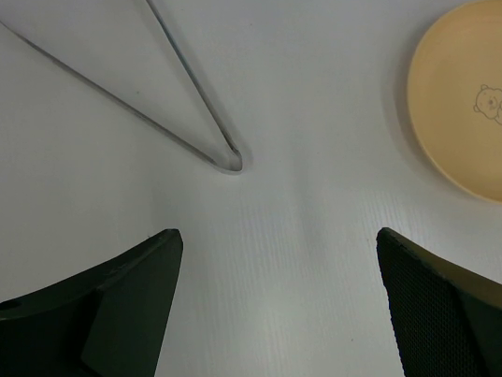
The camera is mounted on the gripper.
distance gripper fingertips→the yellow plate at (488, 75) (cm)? I estimate 32.5 cm.
